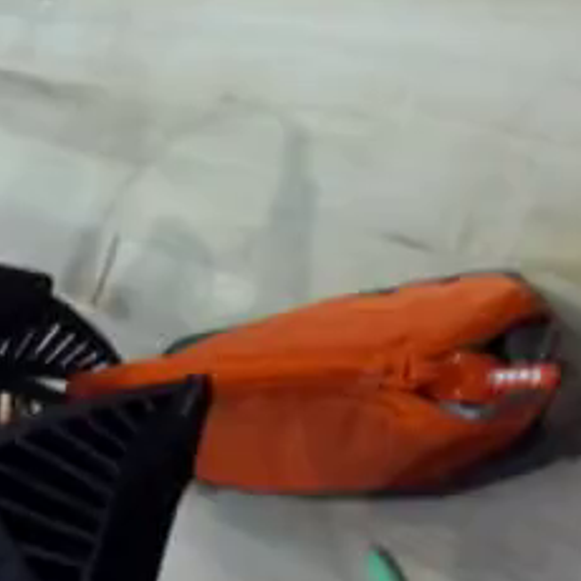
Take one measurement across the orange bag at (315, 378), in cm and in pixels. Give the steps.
Actual span: about 7.6 cm
Endpoints: (302, 310), (337, 494)
Apparent span = sqrt((337 - 302)^2 + (494 - 310)^2) = 187 px
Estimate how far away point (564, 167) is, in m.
0.41
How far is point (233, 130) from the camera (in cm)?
54.3
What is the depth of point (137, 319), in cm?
54.0
